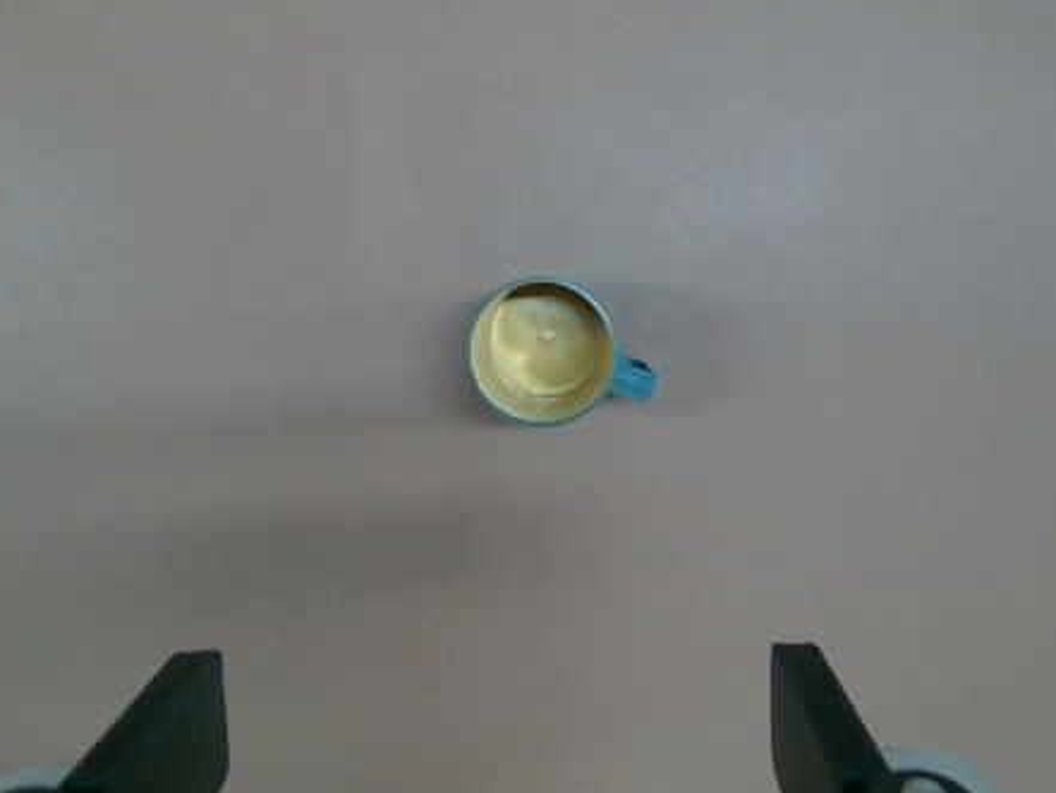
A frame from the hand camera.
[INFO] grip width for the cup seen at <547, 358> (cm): 8.8
